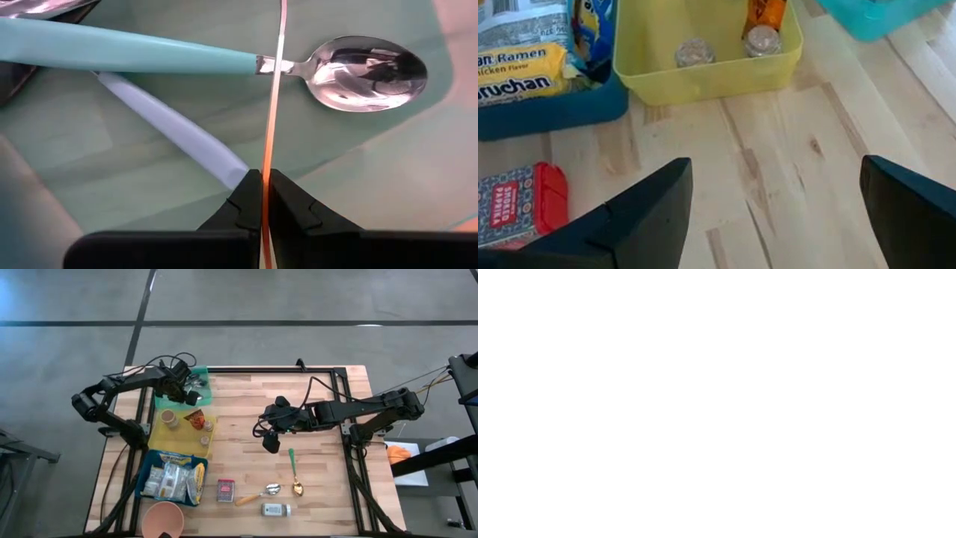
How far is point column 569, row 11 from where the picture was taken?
38.9 centimeters
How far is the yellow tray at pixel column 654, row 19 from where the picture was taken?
46.4 centimeters
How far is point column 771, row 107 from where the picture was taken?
38.2 centimeters
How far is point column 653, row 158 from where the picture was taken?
37.2 centimeters
